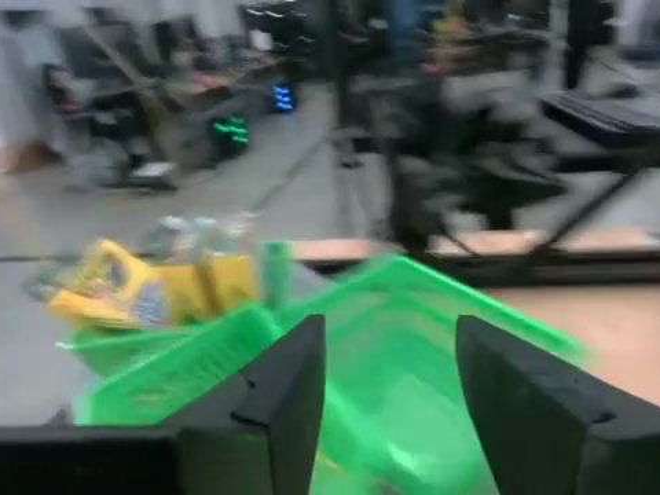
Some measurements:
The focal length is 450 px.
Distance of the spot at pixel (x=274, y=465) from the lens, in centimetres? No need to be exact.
6 centimetres

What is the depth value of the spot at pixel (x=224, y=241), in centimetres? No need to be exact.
30 centimetres

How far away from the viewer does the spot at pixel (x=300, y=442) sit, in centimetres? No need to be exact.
8 centimetres

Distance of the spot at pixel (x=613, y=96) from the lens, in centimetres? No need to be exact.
107 centimetres

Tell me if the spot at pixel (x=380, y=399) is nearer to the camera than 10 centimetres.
no

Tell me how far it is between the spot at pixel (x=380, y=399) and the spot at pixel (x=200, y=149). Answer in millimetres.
4745 millimetres

